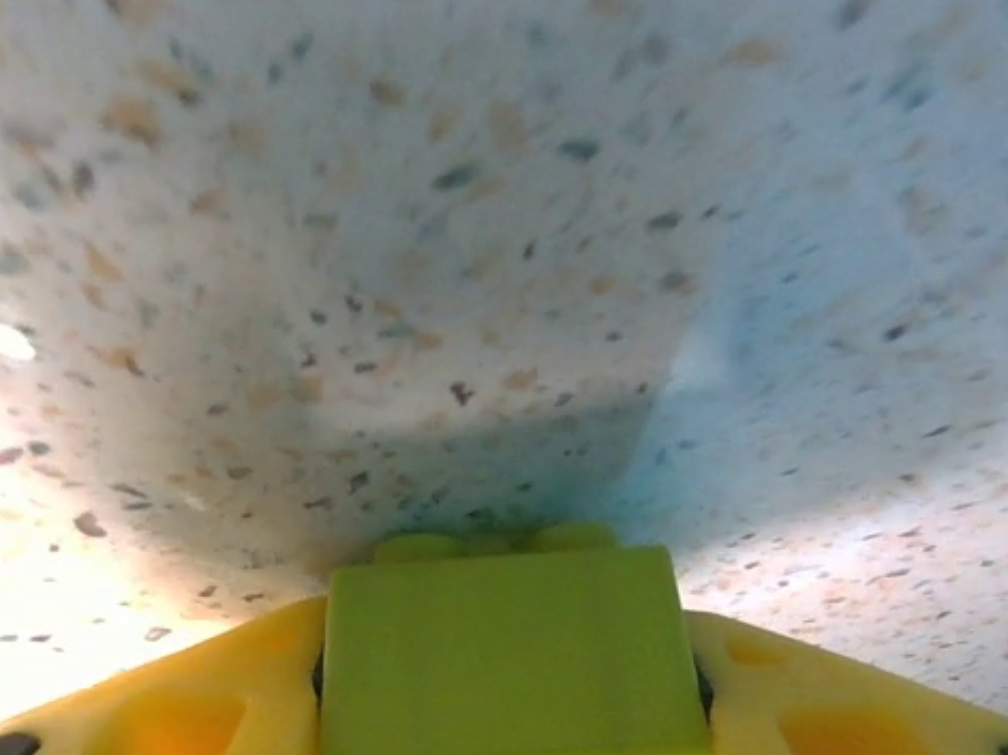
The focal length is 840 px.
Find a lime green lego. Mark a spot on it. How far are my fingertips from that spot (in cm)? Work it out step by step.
Where the fingertips would meet: pixel (514, 651), depth ≈ 9.3 cm
Lime green lego: pixel (514, 711), depth ≈ 7.4 cm
Forward = object depth - fingertip depth = 7.4 - 9.3 = -1.9 cm
Right of the fingertips ≈ 0.0 cm
Down from the fingertips ≈ -0.2 cm
Straight-line distance = √(forward² + right² + down²) = √((-1.9)² + 0.0² + (-0.2)²) = 1.9 cm
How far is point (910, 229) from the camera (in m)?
0.067
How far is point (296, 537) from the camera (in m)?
0.083
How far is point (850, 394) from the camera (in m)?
0.083
